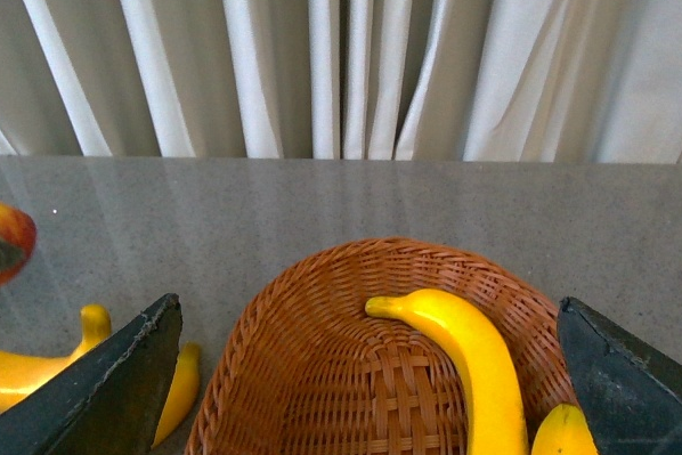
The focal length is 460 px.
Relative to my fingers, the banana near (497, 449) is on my right.
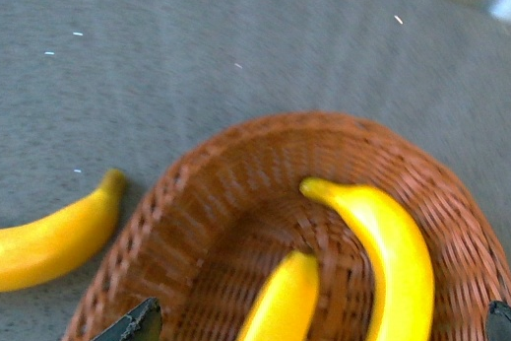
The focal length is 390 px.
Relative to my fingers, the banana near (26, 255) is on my left.
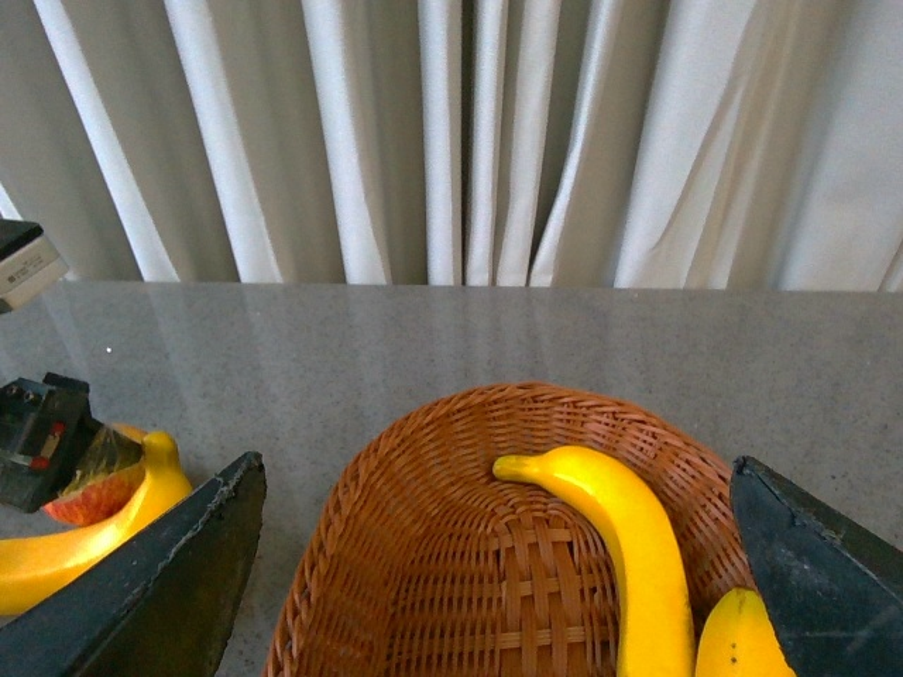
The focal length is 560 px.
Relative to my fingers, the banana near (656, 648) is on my right.
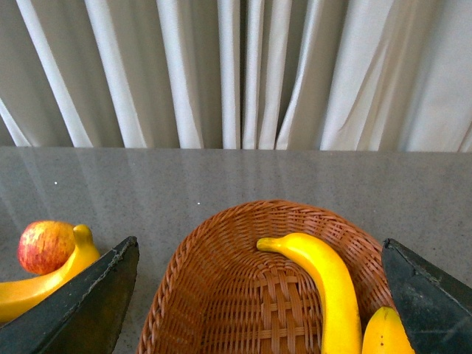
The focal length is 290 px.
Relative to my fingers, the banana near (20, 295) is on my left.
